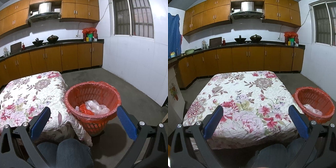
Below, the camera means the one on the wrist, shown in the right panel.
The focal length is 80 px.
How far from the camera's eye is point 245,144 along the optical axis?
9.57 inches

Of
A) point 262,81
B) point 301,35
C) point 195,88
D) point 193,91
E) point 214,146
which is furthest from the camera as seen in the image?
point 301,35

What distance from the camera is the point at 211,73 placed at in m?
1.829

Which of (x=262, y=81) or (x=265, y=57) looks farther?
(x=265, y=57)

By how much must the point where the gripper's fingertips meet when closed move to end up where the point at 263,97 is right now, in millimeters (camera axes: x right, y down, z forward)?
(48, 29, 255)

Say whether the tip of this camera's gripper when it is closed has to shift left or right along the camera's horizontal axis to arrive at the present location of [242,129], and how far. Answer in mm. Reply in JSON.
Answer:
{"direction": "left", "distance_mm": 40}

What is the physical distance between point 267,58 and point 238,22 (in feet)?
4.477

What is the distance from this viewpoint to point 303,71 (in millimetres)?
1908

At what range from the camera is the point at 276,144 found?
0.800ft

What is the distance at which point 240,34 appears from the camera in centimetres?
192.5

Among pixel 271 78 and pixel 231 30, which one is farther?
pixel 231 30

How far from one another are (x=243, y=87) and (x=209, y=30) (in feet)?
7.950

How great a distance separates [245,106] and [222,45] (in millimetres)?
2193

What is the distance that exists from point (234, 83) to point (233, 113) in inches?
10.64

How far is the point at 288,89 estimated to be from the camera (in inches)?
52.49

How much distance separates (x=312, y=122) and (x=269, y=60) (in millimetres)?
1881

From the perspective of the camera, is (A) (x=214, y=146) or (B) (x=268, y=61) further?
(B) (x=268, y=61)

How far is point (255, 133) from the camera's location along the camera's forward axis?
0.225 meters

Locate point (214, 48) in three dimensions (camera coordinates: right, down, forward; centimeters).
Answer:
(-88.8, -81.0, 156.9)

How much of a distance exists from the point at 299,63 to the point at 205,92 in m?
2.249

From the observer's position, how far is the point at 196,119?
0.252m

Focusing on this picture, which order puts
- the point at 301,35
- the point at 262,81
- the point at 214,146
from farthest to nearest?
the point at 301,35 → the point at 262,81 → the point at 214,146

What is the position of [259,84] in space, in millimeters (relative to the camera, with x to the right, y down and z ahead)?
(45, 1, 508)

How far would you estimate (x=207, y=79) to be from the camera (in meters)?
1.823

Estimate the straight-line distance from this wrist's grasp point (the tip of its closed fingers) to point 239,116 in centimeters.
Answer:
18.3

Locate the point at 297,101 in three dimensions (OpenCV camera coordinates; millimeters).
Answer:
(216, 86, 328)

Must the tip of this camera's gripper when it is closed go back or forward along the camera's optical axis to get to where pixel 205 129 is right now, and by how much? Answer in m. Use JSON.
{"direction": "back", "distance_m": 0.070}
